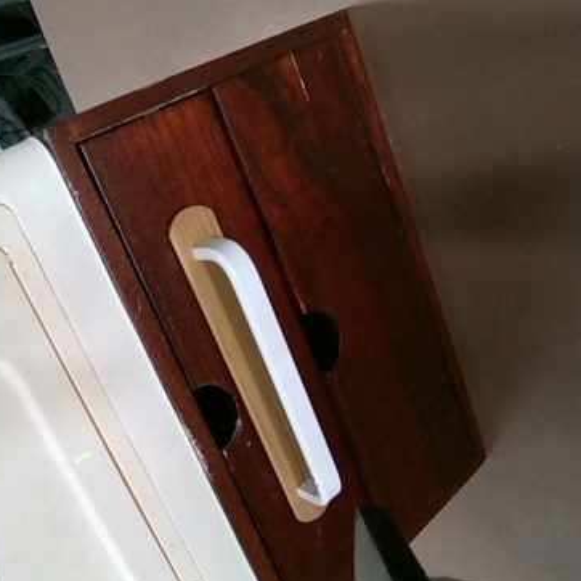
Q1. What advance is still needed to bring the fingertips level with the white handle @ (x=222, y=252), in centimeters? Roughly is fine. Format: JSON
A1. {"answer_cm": 15}

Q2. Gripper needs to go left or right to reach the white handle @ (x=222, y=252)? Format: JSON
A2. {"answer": "right"}

